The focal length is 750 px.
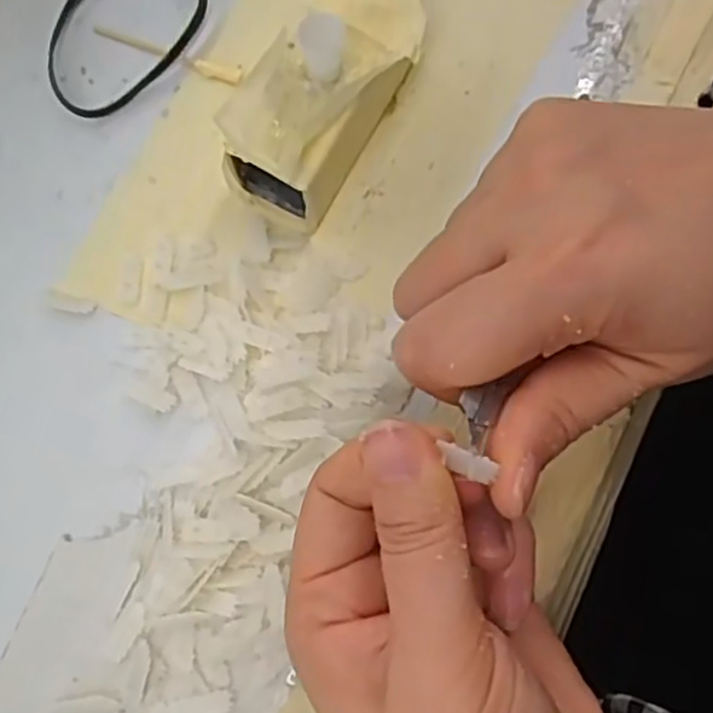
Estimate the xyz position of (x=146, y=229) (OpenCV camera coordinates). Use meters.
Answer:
(-0.074, -0.044, 0.270)

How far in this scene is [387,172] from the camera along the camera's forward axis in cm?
27.3

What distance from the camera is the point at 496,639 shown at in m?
0.16

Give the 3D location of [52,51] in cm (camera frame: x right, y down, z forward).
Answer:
(-11.3, -11.2, 28.9)

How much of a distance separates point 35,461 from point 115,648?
6.7cm

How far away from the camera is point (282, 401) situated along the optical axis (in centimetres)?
24.4

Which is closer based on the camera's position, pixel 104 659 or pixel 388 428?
pixel 388 428

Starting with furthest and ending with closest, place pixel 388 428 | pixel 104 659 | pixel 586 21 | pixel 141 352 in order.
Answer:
pixel 586 21 → pixel 141 352 → pixel 104 659 → pixel 388 428

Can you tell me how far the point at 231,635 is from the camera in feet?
0.77

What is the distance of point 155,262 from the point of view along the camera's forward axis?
263 mm

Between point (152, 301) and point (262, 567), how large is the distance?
0.321 ft

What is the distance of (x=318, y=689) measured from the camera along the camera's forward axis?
18.1cm

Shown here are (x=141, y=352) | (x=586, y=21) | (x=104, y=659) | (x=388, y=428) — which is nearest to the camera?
(x=388, y=428)

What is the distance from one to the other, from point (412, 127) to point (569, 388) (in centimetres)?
13.8

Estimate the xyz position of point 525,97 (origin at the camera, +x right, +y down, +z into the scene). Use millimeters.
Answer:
(61, -93, 281)

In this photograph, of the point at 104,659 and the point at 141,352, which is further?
the point at 141,352

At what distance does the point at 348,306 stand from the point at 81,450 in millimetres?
102

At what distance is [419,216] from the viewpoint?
0.27 meters

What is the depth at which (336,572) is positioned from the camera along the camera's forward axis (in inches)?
7.45

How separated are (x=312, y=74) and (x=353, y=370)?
3.71 inches

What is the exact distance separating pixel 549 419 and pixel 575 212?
0.05 meters

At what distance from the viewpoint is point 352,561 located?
0.624 feet
